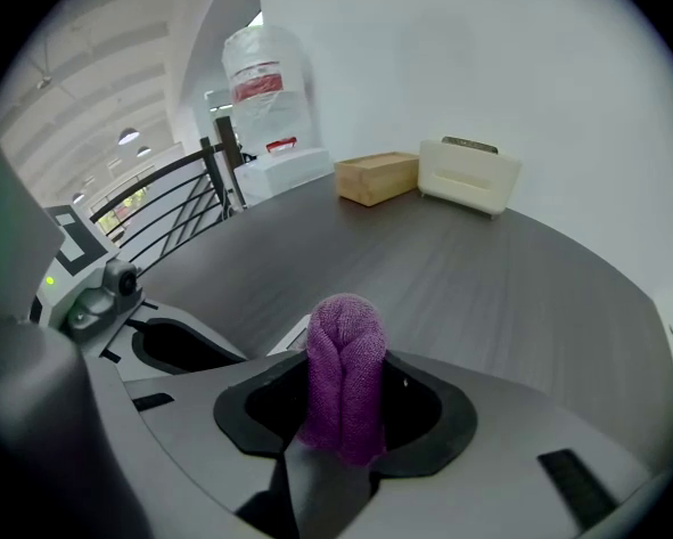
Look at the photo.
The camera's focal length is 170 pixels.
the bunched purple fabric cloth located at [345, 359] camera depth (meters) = 0.09
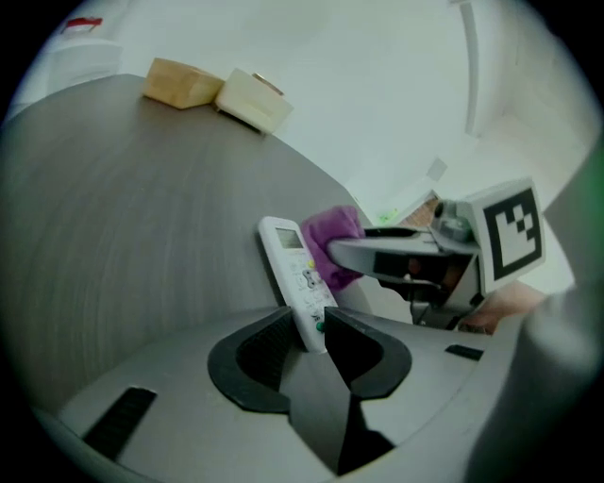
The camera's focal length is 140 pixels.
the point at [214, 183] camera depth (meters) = 0.14
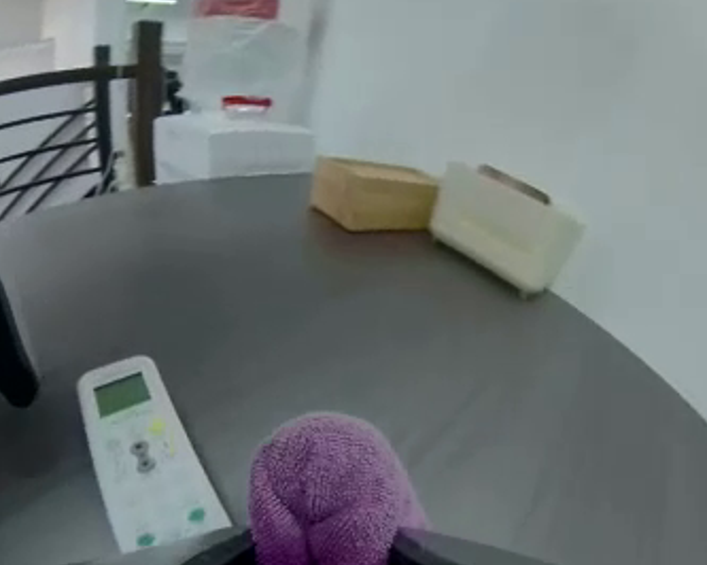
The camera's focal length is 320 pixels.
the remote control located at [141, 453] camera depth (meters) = 0.12
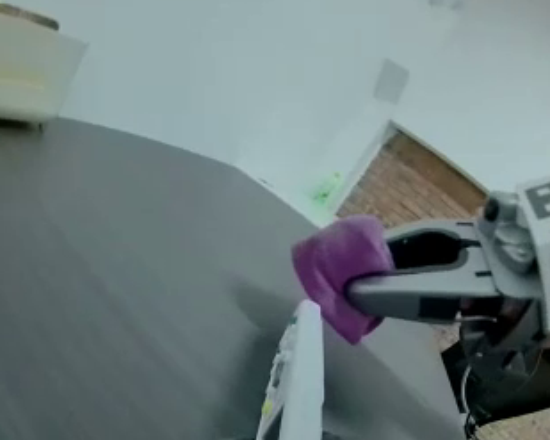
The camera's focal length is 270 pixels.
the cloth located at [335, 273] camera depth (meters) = 0.18
